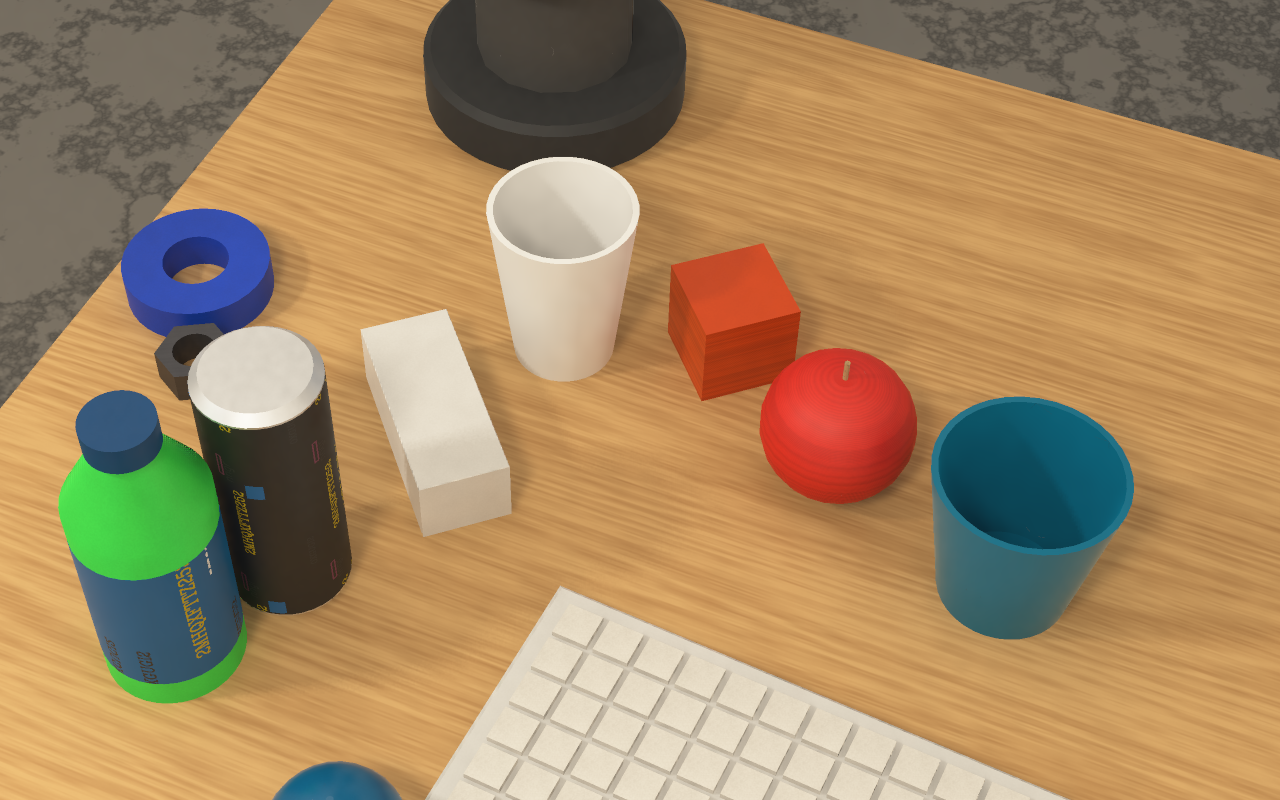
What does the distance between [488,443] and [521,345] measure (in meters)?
0.076

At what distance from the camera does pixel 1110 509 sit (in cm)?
84.7

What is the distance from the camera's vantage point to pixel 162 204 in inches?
75.26

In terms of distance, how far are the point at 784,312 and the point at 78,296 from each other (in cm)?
106.6

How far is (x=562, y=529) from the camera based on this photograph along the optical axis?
910 millimetres

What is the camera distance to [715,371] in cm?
94.7

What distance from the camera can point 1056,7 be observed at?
2.133 m

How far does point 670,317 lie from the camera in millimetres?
977

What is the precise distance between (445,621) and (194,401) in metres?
0.159

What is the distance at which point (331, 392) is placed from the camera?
959mm

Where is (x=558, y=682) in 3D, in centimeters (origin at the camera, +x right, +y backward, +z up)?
(-3.4, -84.1, -11.7)

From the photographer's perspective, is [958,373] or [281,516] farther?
[958,373]

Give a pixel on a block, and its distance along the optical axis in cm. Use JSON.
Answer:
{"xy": [436, 423], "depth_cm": 90.3}

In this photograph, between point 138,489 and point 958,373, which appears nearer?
point 138,489

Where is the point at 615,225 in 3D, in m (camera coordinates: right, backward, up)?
(-0.011, -0.943, 0.081)

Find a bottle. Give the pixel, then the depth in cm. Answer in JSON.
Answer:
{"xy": [151, 553], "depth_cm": 77.0}

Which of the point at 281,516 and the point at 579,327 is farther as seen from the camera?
the point at 579,327

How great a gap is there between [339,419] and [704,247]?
0.684 feet

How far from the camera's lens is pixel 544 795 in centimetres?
80.4
